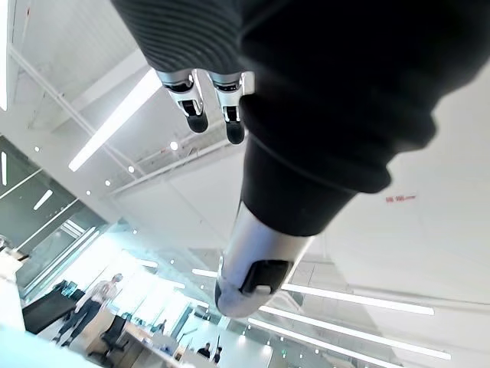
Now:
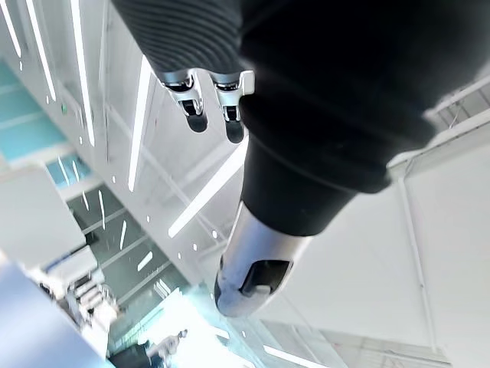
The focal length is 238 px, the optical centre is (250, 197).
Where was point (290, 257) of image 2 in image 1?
on the gripper
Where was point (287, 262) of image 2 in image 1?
on the gripper
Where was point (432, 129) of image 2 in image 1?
on the gripper
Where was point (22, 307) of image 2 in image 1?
out of view
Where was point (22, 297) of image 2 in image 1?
out of view
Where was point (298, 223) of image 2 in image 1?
on the gripper
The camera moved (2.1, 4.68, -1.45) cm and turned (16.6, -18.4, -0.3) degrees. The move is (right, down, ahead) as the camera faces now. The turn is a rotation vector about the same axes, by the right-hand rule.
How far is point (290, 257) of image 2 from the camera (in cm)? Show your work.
In image 1: it moves with the camera, so can't triangulate
Depth by eye: about 11.2 cm
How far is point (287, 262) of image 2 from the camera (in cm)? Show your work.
In image 1: it moves with the camera, so can't triangulate
Depth by eye: about 11.4 cm
